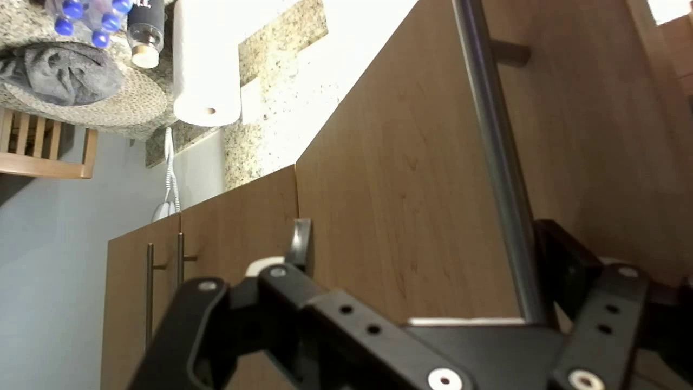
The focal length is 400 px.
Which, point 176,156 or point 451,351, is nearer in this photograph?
point 451,351

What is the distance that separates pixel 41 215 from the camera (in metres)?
2.126

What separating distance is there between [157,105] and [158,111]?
0.034 meters

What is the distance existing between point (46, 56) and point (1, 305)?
2.179 meters

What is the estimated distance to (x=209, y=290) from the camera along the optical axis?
0.341ft

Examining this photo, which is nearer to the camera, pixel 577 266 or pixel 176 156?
pixel 577 266

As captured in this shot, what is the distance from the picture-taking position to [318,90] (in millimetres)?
949

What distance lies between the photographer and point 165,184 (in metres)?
1.327

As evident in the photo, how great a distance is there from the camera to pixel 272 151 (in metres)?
1.019

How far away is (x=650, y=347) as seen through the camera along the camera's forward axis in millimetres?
116

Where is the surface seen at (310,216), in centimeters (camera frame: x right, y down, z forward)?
(-4.6, 2.4, 46.9)

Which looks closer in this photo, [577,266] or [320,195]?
[577,266]

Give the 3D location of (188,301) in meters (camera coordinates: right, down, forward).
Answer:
(-0.041, 0.027, 0.100)

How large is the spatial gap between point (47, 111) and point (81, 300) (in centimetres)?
88.4

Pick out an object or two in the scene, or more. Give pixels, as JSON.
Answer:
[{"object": "slim straight metal bar handle", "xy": [496, 136]}]

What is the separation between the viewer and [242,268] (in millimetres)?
557

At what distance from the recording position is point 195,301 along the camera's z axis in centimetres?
10.0

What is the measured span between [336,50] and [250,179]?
40.9 centimetres
